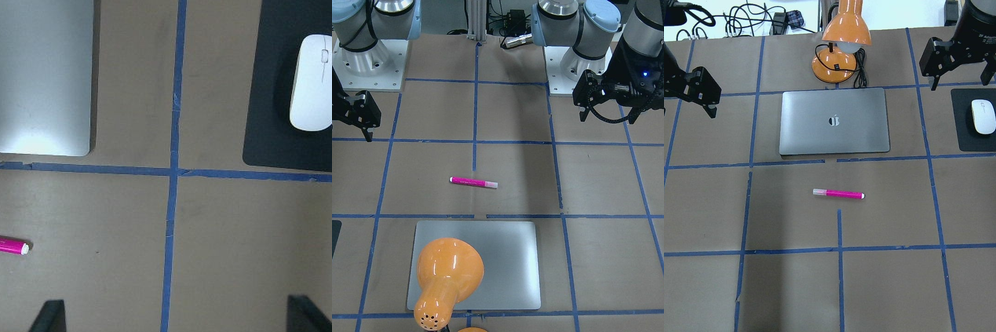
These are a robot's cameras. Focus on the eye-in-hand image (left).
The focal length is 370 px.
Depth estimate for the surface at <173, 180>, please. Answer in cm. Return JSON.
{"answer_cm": 46.4}
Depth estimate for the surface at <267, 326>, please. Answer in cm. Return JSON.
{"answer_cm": 50.0}
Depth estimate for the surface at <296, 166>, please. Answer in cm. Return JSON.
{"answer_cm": 47.1}
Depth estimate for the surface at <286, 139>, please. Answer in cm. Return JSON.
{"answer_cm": 46.6}
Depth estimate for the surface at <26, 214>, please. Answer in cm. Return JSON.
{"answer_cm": 45.9}
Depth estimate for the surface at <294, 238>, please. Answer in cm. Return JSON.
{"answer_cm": 48.4}
